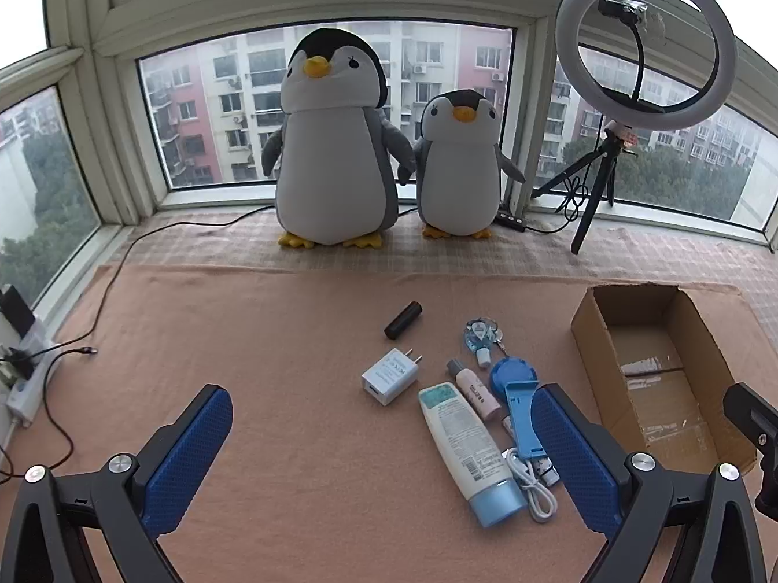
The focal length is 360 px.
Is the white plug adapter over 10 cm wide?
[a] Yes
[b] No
b
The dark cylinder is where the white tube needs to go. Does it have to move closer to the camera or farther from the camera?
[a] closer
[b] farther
b
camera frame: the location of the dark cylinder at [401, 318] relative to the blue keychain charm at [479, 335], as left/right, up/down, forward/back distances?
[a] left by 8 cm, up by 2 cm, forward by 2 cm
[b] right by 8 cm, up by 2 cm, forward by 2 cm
a
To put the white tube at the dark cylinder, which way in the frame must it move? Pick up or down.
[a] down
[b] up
b
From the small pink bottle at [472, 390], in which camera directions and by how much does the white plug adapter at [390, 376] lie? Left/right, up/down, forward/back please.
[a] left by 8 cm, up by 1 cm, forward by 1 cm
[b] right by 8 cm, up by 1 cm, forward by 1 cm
a
